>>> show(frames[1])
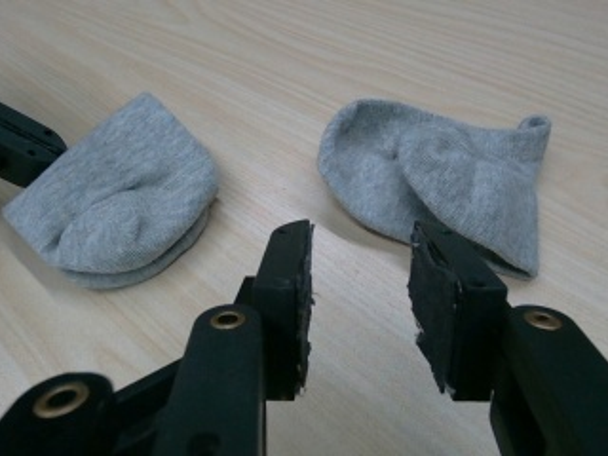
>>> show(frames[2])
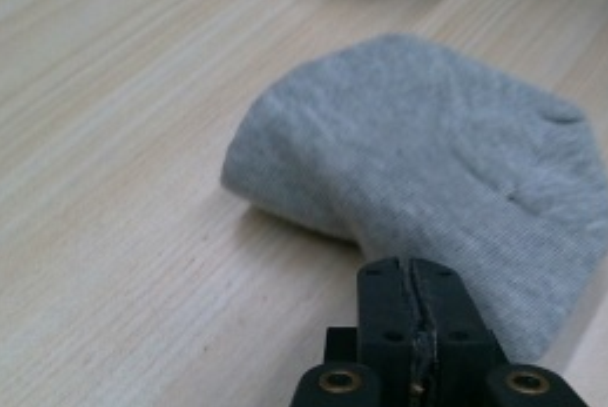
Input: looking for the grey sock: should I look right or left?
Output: right
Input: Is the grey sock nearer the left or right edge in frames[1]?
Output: left
